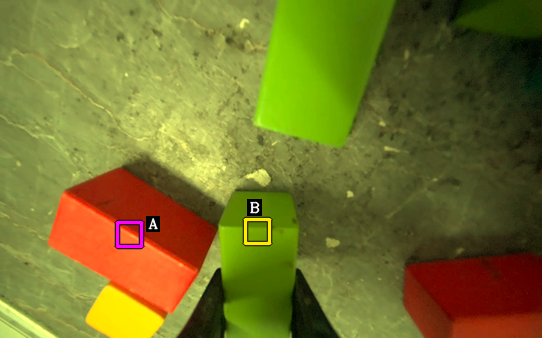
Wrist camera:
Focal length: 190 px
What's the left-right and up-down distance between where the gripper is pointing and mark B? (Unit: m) 0.002 left, then 0.037 up
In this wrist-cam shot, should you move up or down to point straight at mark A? up
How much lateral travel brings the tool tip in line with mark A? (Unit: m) 0.053 left
